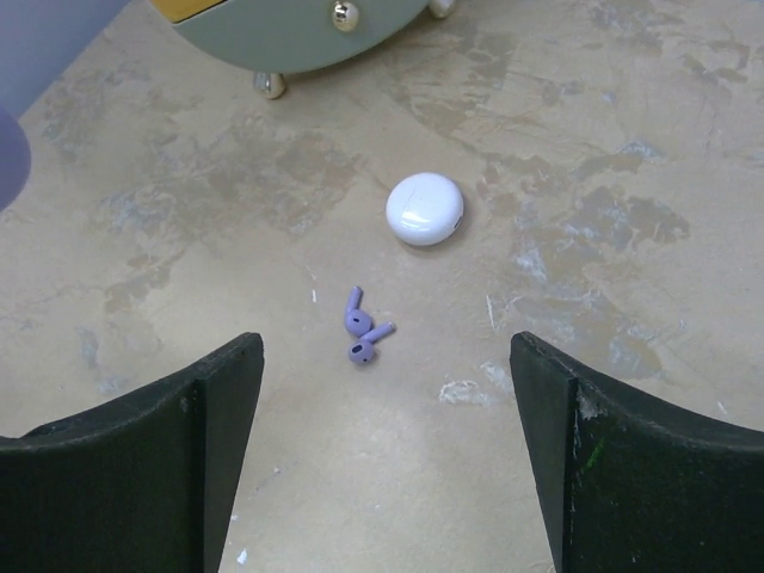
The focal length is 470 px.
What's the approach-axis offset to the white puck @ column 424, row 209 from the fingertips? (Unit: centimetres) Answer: 14.1
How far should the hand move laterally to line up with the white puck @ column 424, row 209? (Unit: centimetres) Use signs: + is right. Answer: 2.3
